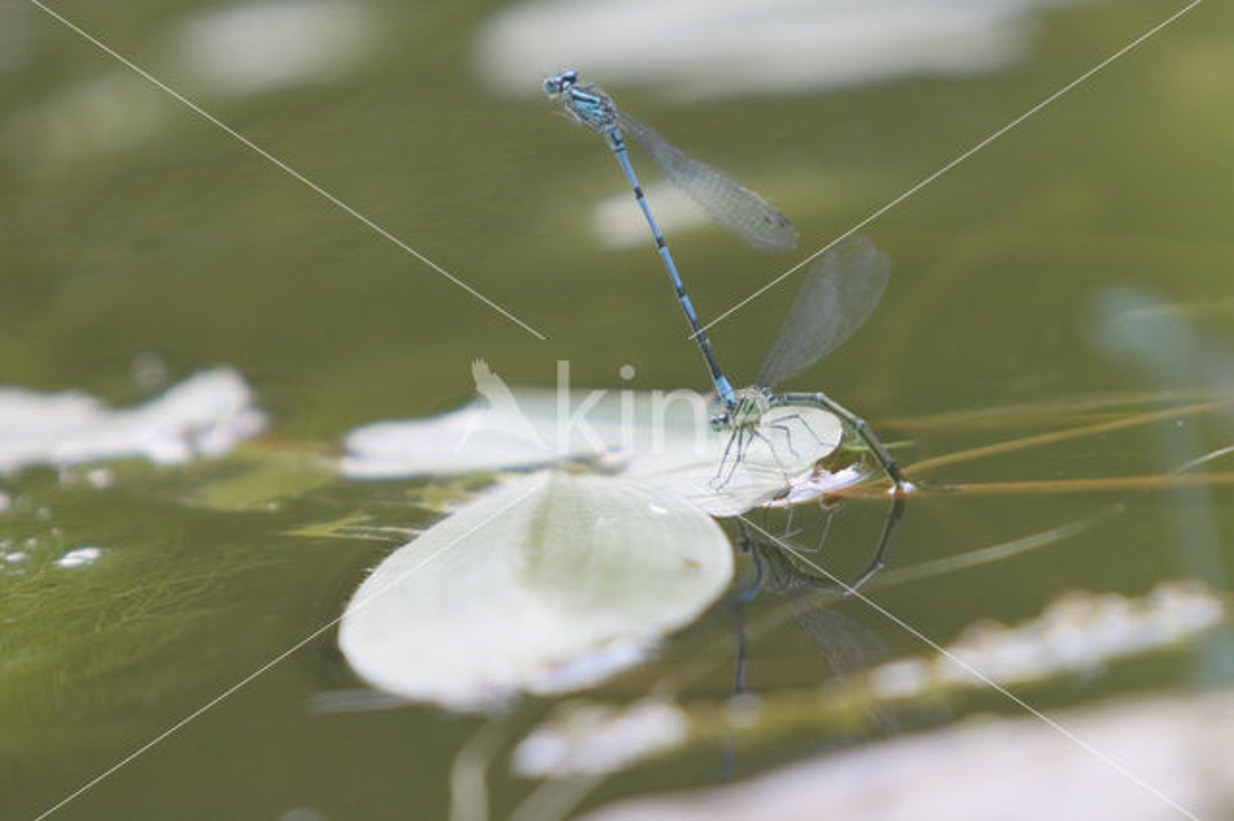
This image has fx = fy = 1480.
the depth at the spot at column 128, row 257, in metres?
around 0.151 m

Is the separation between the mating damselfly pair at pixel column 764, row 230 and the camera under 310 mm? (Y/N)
Y

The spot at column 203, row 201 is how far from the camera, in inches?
around 6.0 in

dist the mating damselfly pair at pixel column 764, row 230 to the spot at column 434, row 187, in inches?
around 1.4 in

